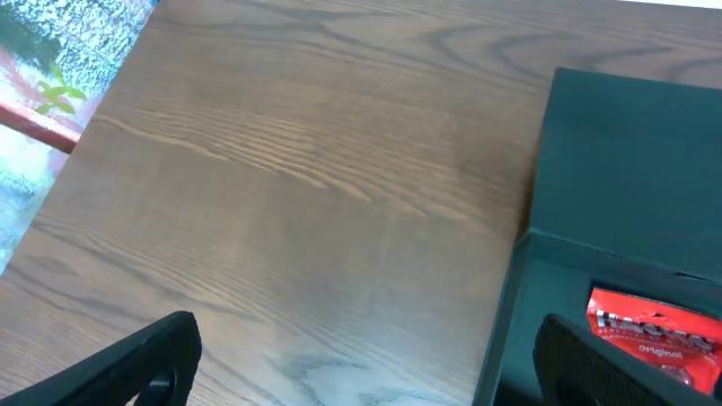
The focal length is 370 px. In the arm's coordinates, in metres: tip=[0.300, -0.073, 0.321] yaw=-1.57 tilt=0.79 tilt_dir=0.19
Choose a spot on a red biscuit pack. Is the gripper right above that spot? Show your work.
Red biscuit pack: pixel (670, 336)
Spot straight below the gripper: (416, 327)
Offset right in the image: about 0.232 m
Offset up in the image: about -0.007 m
Image right, in the arm's axes = (cos(yaw), sin(yaw)) = (cos(-1.57), sin(-1.57)) = (0.001, -1.000)
Image up, in the arm's axes = (-sin(yaw), cos(yaw)) = (1.000, 0.001)
Move = offset right * image right + offset up * image up = 0.232 * (0.001, -1.000) + (-0.007) * (1.000, 0.001) = (-0.007, -0.232) m
Goal = tip + move = (0.300, -0.073) + (-0.007, -0.232) = (0.293, -0.305) m
Length of the move = sqrt((-0.007)^2 + (-0.232)^2) = 0.232 m
Lined up (within 0.02 m)? 0.232 >= 0.02, so no
